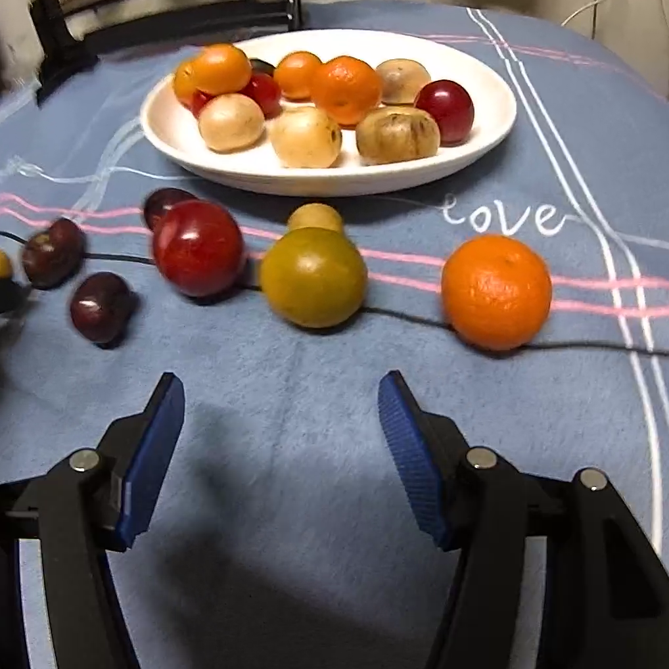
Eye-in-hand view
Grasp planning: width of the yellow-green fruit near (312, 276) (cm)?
3.9 cm, roughly.

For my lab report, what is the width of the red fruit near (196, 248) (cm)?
I'd put it at 4.2 cm.

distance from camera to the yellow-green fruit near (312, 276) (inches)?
5.6 in from the camera.

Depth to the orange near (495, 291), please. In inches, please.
Somewhere near 4.9 in.

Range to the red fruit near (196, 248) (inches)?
About 6.1 in.

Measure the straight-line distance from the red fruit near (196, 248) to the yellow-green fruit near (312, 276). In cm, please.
Best guess: 4.8 cm.

